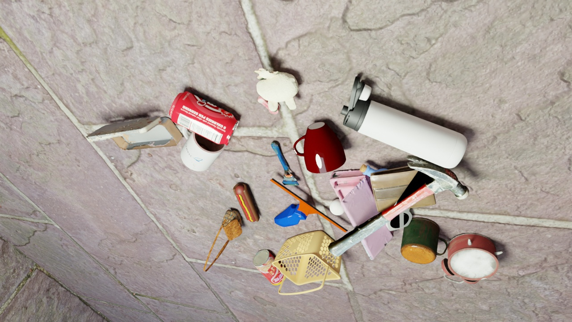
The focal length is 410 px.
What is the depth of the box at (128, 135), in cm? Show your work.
Endpoints: (87, 138), (179, 130)
Physical size ~ 23.5 cm
Size in the image = sqrt((179 - 87)**2 + (138 - 130)**2) = 92 px
Depth = focal length * physical size / size in the image = 410 * 23.5 / 92 = 104.7 cm
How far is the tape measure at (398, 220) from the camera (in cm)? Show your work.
Endpoints: (388, 229), (411, 214)
Physical size ~ 6.6 cm
Size in the image = sqrt((411 - 388)**2 + (229 - 214)**2) = 27 px
Depth = focal length * physical size / size in the image = 410 * 6.6 / 27 = 100.2 cm
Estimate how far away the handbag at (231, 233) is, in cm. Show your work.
Endpoints: (233, 208), (206, 271)
Physical size ~ 20.1 cm
Size in the image = sqrt((233 - 206)**2 + (271 - 208)**2) = 69 px
Depth = focal length * physical size / size in the image = 410 * 20.1 / 69 = 119.4 cm
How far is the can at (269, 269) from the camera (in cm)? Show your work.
Endpoints: (256, 253), (282, 279)
Physical size ~ 12.5 cm
Size in the image = sqrt((282 - 256)**2 + (279 - 253)**2) = 37 px
Depth = focal length * physical size / size in the image = 410 * 12.5 / 37 = 138.5 cm
